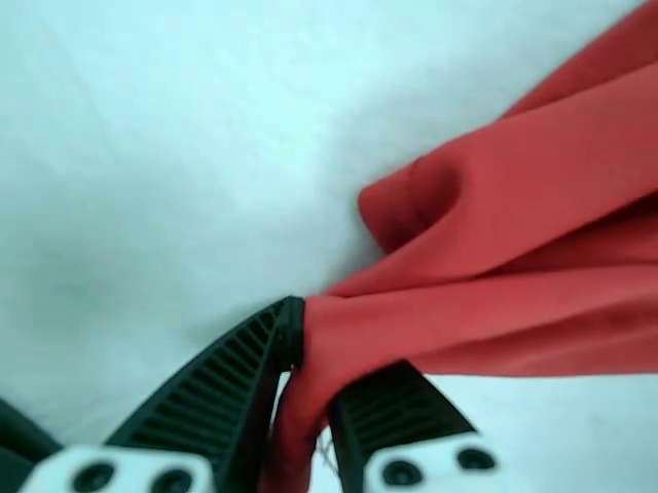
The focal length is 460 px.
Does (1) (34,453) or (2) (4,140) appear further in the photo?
(1) (34,453)

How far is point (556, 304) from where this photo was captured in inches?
4.22

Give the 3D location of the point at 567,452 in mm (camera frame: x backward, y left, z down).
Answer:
(-152, -78, 67)

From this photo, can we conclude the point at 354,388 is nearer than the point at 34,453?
Yes

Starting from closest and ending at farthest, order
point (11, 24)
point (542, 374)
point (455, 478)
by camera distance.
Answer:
point (455, 478)
point (11, 24)
point (542, 374)

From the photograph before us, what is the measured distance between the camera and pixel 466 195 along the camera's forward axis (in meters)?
0.102

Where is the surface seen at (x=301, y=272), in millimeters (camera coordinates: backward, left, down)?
(-123, 7, 7)

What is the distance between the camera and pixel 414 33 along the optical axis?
99 mm

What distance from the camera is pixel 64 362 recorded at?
0.135 metres

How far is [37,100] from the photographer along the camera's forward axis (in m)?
0.104

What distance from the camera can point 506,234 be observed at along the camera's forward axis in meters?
0.104

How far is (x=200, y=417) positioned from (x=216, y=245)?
0.046 metres

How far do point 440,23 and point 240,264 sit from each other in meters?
0.074

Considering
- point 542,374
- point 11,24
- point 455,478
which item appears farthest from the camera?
point 542,374

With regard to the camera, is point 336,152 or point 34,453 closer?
point 336,152

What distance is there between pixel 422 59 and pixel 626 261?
2.68 inches

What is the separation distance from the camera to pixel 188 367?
100mm

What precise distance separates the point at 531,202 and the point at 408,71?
3.9 cm

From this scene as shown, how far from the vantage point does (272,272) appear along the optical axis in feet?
0.404

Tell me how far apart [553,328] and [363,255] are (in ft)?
0.178

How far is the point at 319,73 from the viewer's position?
0.102 m

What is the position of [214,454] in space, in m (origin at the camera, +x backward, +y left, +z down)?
(-0.080, 0.020, 0.035)
